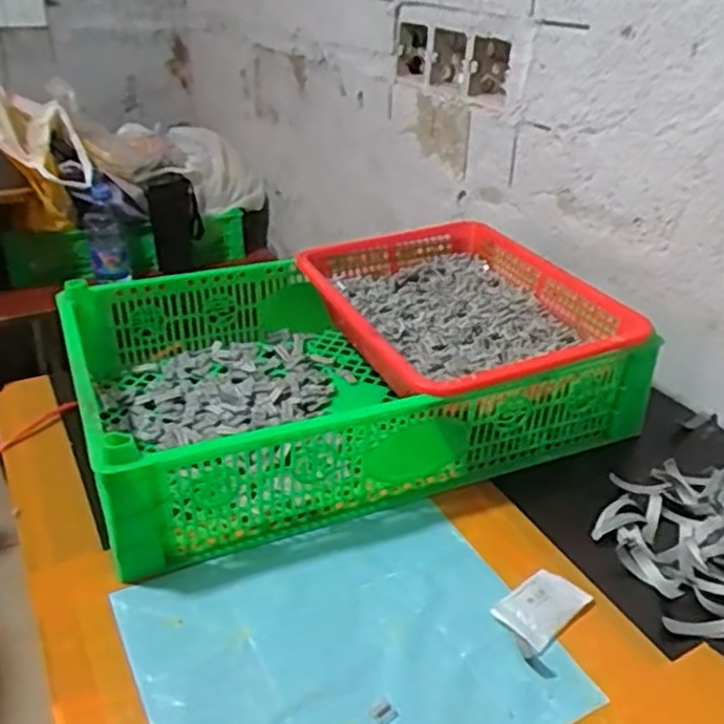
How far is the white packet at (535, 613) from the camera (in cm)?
48.8
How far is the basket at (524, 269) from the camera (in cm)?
70.7
